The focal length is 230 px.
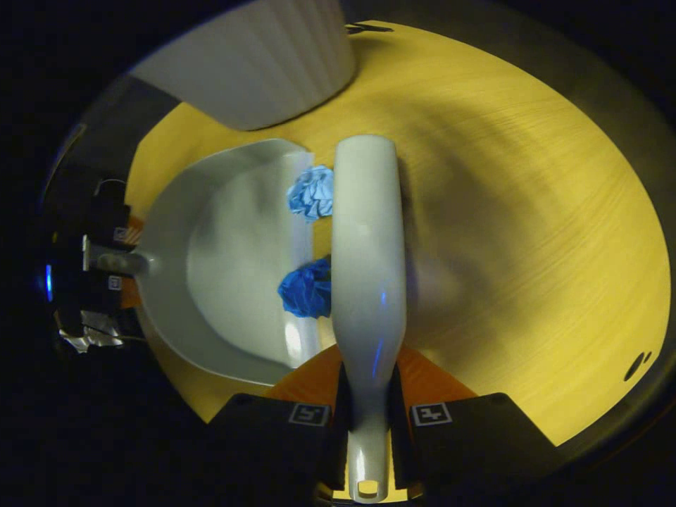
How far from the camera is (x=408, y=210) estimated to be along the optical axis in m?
0.14

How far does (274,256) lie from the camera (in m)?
0.17

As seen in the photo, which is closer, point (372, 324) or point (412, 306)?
point (372, 324)

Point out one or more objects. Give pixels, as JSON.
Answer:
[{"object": "broom", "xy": [367, 247]}]

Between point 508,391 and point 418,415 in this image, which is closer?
point 418,415

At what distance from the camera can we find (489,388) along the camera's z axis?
0.13m

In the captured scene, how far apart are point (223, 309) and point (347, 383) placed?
15.0 cm

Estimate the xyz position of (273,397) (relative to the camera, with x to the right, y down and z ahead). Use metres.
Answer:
(-0.030, 0.069, 0.075)

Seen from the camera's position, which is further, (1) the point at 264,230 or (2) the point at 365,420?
(1) the point at 264,230

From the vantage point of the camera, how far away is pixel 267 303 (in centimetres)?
17.5

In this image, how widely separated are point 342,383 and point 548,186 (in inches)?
8.06

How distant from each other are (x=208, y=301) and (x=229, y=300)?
31mm

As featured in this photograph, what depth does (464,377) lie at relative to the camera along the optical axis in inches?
5.23

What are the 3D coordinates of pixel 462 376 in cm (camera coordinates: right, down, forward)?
(9.6, 11.1, 13.3)

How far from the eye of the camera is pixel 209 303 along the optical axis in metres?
0.19

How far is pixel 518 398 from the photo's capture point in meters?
0.12

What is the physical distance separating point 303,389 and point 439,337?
10.6cm

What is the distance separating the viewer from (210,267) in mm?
192
